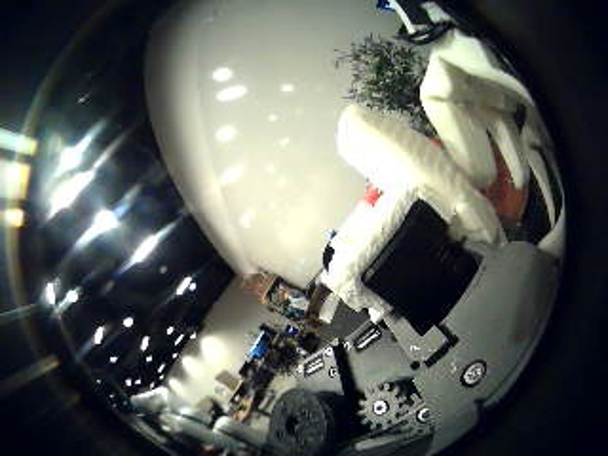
* **farther of the surface at (x=331, y=295) and the surface at (x=261, y=255):** The surface at (x=261, y=255)
* **estimated depth of the surface at (x=318, y=190):** 0.88 m
* **which farther the surface at (x=287, y=280) or the surface at (x=282, y=175):** The surface at (x=287, y=280)
* **viewer distance to the surface at (x=230, y=168):** 1.10 m
* **depth of the surface at (x=238, y=194):** 1.32 m
* **3D distance between the surface at (x=230, y=168) and the surface at (x=287, y=280):** 1.98 m
* **line length the surface at (x=331, y=295) to the surface at (x=282, y=175):** 1.18 m
